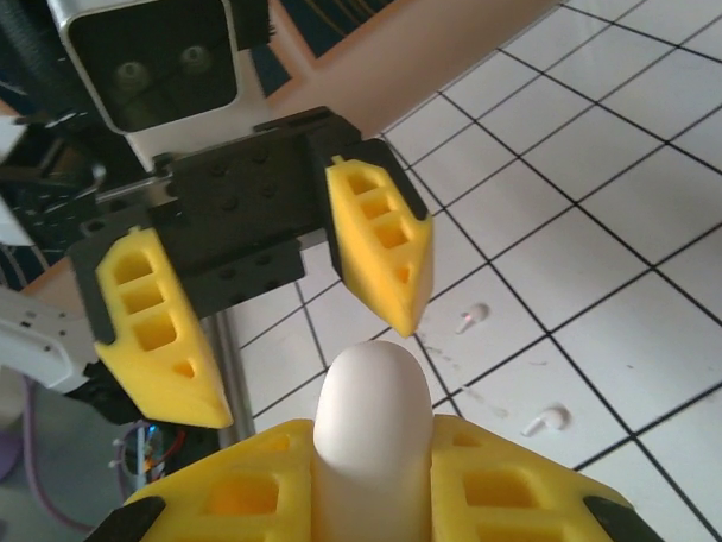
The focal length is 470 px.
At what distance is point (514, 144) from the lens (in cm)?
54.1

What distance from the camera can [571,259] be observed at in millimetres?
425

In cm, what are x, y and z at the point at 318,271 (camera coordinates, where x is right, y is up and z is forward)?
(-5.2, -0.1, 58.4)

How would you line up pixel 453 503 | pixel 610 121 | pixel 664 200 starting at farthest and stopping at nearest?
1. pixel 610 121
2. pixel 664 200
3. pixel 453 503

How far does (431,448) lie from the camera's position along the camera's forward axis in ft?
0.265

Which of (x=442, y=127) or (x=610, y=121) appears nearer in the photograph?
(x=610, y=121)

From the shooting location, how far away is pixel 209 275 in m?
0.174

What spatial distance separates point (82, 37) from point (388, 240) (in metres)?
0.099

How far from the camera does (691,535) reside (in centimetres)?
28.2

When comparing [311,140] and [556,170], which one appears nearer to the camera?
[311,140]

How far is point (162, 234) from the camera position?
16.6 centimetres

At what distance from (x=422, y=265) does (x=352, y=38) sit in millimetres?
613

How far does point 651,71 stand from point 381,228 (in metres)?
0.503

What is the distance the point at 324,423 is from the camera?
7.8 cm

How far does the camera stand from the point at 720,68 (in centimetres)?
46.0

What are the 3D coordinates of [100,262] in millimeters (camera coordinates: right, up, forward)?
(-79, 3, 141)

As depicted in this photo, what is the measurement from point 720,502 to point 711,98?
0.366m

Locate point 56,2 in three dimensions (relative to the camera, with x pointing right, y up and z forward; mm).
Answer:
(-73, 64, 111)

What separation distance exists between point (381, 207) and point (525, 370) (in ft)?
0.931

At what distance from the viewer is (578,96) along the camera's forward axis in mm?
532

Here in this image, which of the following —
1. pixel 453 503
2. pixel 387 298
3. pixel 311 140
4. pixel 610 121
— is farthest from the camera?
pixel 610 121

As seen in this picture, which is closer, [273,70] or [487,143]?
[487,143]
